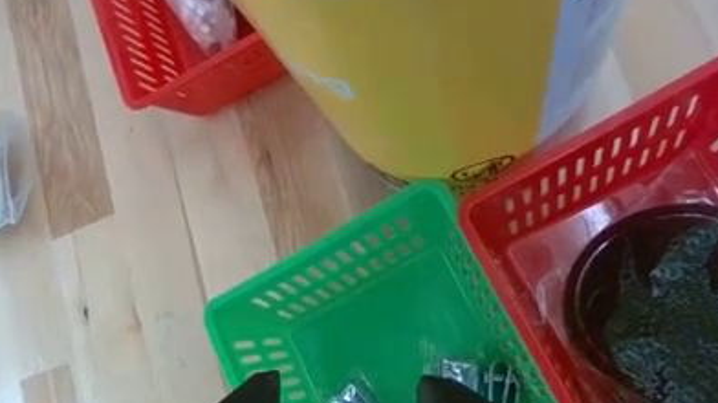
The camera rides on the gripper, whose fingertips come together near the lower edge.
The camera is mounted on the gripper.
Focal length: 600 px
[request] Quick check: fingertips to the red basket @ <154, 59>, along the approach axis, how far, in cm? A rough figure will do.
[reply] around 23 cm
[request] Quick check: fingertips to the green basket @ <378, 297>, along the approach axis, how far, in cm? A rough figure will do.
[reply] around 17 cm
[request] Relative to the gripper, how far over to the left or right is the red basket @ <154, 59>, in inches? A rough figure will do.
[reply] left: 3 in
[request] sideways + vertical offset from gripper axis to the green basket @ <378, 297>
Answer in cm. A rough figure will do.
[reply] right: 3 cm / down: 5 cm
